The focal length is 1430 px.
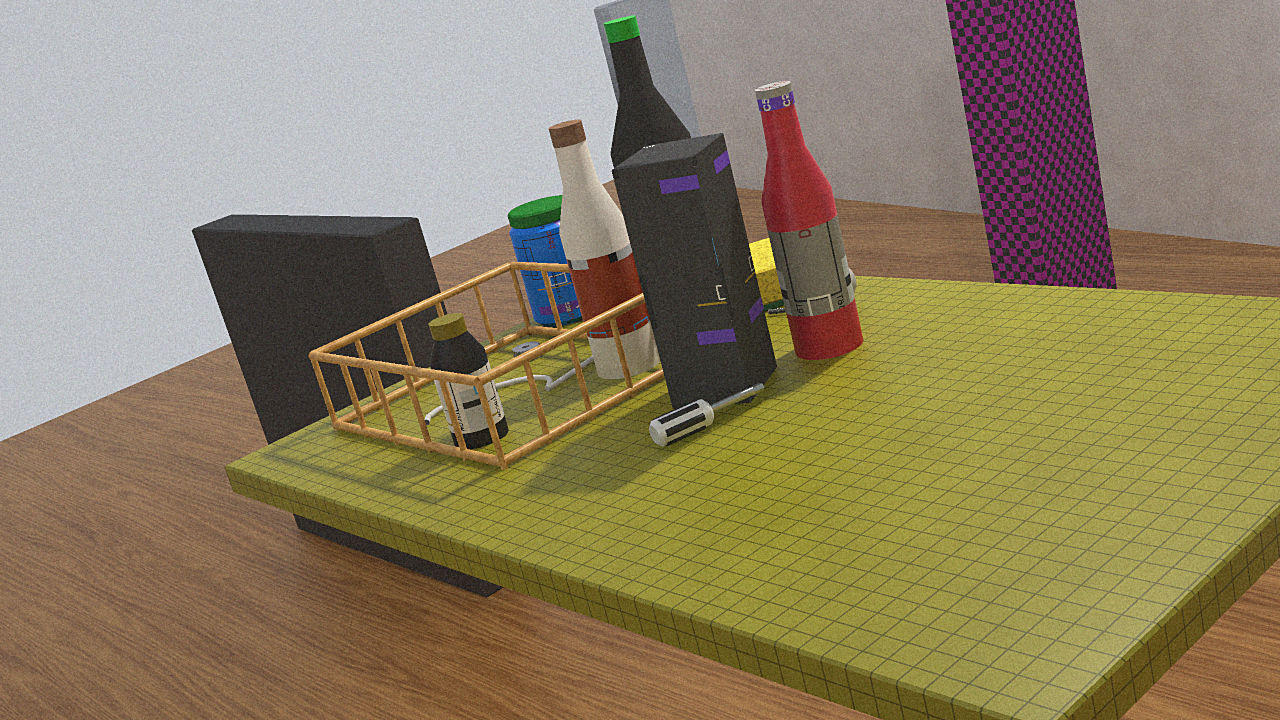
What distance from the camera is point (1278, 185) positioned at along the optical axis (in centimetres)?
386.5

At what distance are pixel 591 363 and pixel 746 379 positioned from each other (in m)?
0.24

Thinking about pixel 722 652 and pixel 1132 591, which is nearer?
pixel 1132 591

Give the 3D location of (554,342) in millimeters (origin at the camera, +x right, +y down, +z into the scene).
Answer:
(-70, -14, 1180)

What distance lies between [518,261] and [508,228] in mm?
5211

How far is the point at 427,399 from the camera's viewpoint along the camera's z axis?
1382mm

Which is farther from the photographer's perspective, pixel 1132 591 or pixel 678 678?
pixel 678 678

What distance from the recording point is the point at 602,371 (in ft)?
4.29

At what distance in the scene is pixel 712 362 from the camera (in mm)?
1161

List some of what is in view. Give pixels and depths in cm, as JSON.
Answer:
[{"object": "screwdriver", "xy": [693, 417], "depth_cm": 111.9}]

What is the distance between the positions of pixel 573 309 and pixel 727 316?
382 millimetres

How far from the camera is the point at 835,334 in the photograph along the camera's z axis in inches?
47.56

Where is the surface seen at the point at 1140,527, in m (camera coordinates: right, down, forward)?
(0.289, 0.097, 0.826)

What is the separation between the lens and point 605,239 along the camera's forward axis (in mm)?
1259

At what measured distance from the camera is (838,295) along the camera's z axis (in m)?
1.20

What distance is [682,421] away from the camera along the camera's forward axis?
1.11 metres

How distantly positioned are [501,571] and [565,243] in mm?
363

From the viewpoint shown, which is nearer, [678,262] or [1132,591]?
[1132,591]
